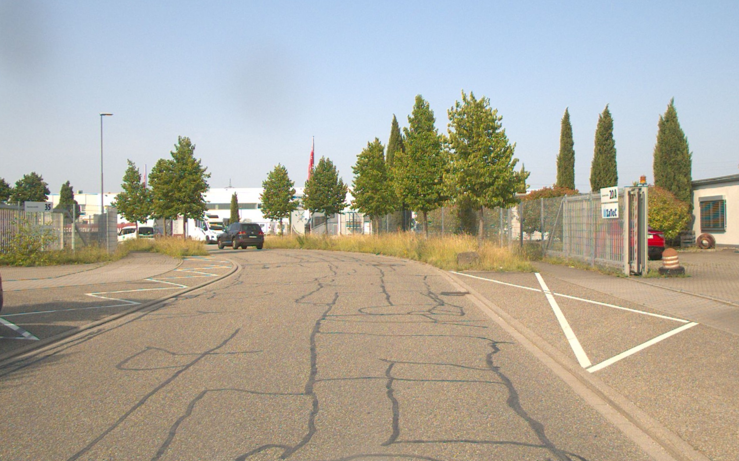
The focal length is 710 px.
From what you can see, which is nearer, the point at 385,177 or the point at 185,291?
the point at 185,291

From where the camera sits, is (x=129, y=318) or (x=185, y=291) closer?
(x=129, y=318)

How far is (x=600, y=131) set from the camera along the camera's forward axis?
4123cm

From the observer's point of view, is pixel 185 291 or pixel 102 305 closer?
pixel 102 305

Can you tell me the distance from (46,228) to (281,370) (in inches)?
854

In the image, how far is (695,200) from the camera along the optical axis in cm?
3304

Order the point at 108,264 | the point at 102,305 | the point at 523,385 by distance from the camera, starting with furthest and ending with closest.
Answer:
1. the point at 108,264
2. the point at 102,305
3. the point at 523,385

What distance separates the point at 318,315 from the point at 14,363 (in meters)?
4.66

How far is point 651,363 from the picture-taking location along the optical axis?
7443 mm

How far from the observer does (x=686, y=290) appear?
13.8 m

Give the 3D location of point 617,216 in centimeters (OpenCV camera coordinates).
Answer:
(633, -34, 1792)

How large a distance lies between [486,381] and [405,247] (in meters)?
23.8

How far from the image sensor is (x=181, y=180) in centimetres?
3721

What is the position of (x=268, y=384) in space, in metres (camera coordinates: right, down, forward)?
(-0.97, 1.41, 6.81)

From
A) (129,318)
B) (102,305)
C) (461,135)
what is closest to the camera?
(129,318)

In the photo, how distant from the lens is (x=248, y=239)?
1793 inches

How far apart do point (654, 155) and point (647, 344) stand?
26892 millimetres

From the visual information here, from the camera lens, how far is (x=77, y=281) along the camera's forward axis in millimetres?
18599

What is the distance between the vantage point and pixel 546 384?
6.91 meters

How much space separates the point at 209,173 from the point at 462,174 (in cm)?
1864

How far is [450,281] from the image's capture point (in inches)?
723

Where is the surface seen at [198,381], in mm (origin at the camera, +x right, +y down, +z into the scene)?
(-1669, 1413, 6976)

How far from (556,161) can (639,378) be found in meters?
38.0
